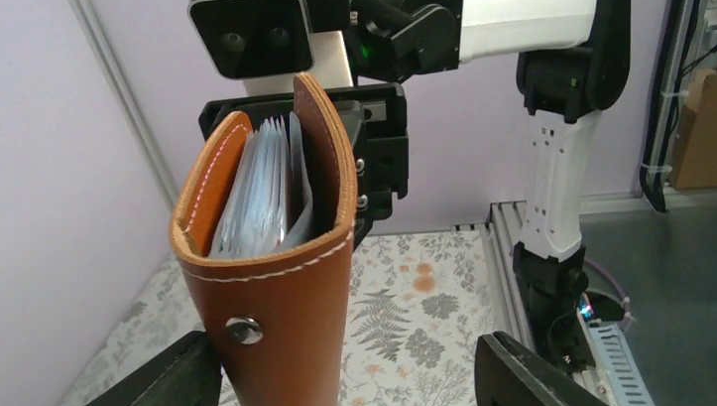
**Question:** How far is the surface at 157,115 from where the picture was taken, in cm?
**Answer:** Maybe 90.1cm.

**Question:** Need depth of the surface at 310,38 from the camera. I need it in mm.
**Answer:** 179mm or so.

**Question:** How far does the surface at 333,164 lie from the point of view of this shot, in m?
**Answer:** The surface at 333,164 sits about 0.096m away.

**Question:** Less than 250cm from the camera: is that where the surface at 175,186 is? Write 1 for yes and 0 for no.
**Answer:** 1

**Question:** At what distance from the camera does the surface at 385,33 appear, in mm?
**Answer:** 271mm or so.

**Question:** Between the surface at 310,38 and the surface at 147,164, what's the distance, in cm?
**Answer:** Best guess: 88.4cm.

